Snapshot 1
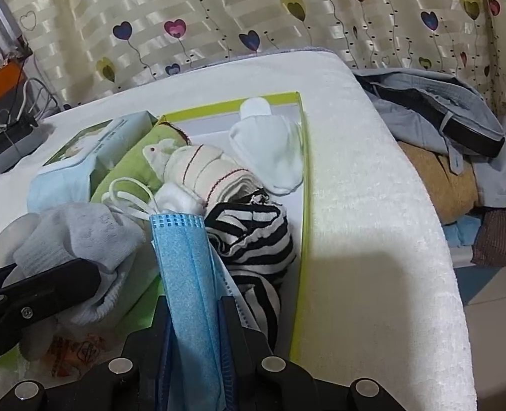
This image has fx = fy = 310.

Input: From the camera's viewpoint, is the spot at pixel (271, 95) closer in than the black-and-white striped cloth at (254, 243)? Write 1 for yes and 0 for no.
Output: 0
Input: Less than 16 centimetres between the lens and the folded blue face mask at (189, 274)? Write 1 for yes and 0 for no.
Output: 1
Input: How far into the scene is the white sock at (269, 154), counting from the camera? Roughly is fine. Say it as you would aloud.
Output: twenty-one centimetres
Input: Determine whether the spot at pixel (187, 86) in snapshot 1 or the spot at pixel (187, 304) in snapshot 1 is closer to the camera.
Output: the spot at pixel (187, 304) in snapshot 1
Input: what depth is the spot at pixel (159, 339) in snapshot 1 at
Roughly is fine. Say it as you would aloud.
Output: nine centimetres
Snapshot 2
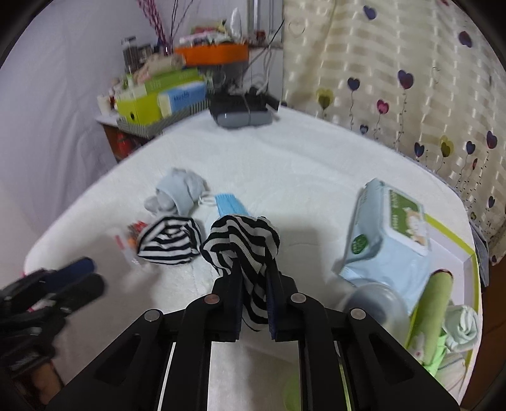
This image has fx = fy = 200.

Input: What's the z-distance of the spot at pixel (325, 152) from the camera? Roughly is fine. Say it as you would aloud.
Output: thirty-five centimetres
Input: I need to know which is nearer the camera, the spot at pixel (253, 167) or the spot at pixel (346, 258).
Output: the spot at pixel (346, 258)
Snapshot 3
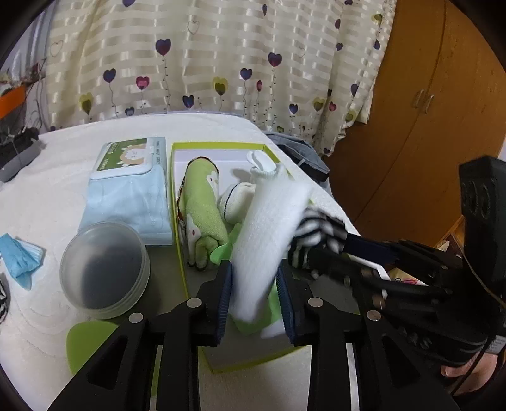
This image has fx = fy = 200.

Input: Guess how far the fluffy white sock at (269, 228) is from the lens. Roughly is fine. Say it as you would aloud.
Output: twelve centimetres
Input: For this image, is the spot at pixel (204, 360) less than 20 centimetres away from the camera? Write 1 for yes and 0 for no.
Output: 1
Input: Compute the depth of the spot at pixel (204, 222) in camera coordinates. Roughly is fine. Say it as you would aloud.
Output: fourteen centimetres
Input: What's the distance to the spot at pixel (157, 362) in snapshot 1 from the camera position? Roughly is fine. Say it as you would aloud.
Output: seven centimetres
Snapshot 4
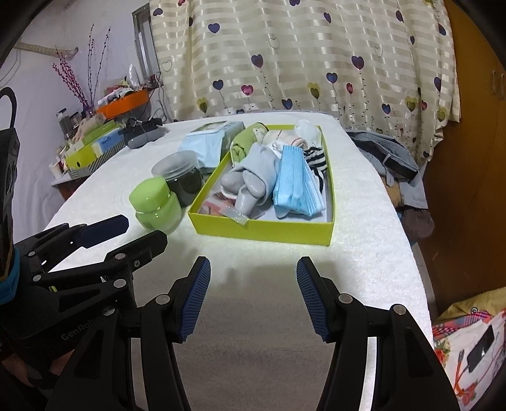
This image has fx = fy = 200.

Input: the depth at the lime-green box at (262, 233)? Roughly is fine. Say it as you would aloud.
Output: nineteen centimetres
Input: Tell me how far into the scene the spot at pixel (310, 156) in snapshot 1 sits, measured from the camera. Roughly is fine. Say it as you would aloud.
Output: twenty-six centimetres
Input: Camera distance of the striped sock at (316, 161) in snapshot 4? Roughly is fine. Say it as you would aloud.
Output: twenty-four centimetres
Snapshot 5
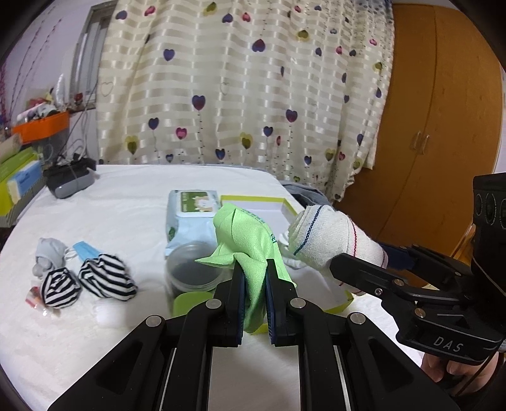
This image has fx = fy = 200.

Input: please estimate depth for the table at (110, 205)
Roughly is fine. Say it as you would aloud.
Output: thirty-four centimetres
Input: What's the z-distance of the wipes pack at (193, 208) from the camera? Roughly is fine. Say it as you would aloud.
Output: twenty-eight centimetres
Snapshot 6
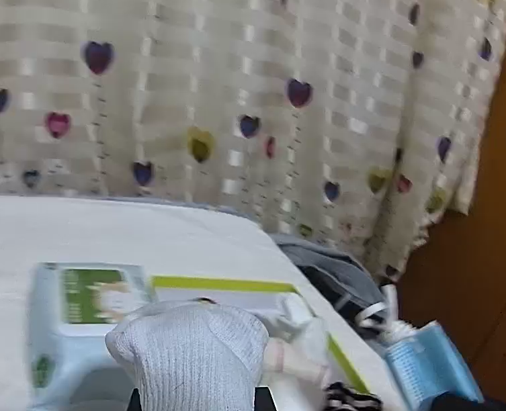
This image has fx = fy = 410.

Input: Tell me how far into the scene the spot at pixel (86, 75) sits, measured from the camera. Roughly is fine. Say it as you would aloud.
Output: sixty-eight centimetres
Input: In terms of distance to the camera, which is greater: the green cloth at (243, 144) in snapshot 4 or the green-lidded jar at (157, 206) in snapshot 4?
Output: the green cloth
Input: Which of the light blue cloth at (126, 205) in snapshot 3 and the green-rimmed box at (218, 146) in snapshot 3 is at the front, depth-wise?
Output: the light blue cloth
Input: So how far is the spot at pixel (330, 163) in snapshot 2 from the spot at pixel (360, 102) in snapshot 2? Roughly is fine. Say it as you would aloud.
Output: thirty-five centimetres
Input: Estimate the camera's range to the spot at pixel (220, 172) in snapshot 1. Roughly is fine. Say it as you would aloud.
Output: twenty centimetres
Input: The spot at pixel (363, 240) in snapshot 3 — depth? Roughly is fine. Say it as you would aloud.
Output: fifteen centimetres
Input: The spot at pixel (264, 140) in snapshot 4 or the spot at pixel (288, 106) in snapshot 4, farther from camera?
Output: the spot at pixel (288, 106) in snapshot 4
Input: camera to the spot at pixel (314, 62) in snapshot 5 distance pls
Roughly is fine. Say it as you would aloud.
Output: sixty-five centimetres
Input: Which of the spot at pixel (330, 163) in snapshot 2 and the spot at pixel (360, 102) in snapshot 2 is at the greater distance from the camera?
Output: the spot at pixel (360, 102) in snapshot 2
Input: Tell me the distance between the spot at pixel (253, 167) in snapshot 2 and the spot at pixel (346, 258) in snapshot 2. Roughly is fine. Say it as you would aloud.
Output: twenty centimetres
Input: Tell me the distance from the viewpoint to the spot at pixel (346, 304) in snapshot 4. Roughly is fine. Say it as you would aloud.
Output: seven centimetres
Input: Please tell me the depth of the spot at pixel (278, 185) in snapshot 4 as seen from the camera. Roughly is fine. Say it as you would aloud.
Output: nineteen centimetres
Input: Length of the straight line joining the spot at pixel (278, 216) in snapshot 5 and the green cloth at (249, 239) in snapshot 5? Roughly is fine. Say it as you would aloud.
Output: thirty-two centimetres
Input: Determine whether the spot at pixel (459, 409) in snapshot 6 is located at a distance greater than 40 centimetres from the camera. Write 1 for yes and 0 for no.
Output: 0
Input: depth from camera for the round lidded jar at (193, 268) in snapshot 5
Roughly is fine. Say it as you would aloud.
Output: twenty-one centimetres
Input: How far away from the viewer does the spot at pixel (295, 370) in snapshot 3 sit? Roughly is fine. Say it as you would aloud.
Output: twelve centimetres
